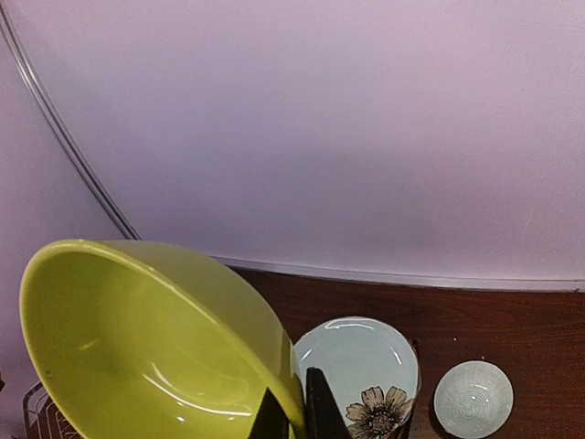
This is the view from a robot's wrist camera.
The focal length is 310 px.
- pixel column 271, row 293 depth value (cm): 61.7
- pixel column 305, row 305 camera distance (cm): 57.2
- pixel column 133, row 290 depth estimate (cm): 11.3
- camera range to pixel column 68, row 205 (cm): 67.5
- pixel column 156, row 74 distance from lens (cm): 44.3
